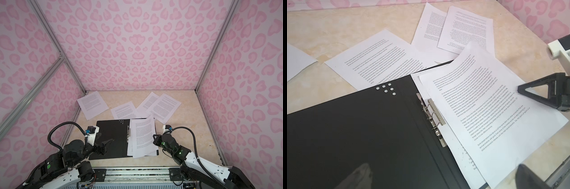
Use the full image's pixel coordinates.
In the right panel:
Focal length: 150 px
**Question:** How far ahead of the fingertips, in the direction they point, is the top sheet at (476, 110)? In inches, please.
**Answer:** 10.4 inches

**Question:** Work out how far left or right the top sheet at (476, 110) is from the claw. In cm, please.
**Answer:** 9.4 centimeters to the right

